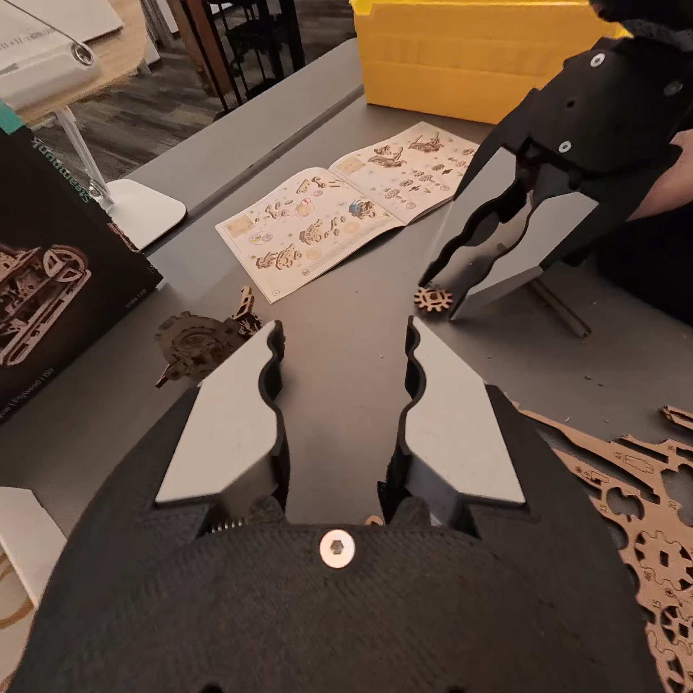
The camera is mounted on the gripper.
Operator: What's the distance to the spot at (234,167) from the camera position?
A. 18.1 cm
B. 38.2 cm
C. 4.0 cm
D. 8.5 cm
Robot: B. 38.2 cm
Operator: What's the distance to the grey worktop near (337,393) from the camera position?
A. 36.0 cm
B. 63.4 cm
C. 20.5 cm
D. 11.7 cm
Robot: C. 20.5 cm
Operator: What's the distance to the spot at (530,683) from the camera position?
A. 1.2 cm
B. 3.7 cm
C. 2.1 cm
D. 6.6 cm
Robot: B. 3.7 cm
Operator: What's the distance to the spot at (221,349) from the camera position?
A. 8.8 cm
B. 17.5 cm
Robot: B. 17.5 cm
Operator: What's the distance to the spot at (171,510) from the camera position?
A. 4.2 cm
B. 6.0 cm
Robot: B. 6.0 cm
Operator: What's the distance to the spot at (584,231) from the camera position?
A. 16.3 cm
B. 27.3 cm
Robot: A. 16.3 cm
